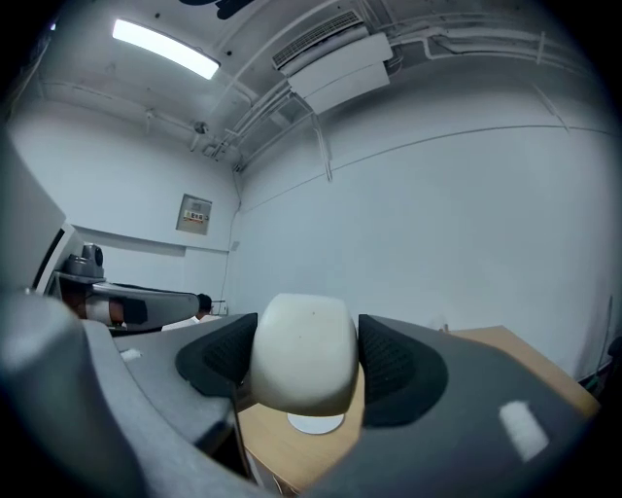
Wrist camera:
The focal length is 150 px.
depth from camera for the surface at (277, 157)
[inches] 72.3
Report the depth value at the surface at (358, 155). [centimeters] 114.4
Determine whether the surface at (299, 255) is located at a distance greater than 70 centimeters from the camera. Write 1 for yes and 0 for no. 1
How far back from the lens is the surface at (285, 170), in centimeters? 168.5
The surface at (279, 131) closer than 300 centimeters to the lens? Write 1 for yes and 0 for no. 1
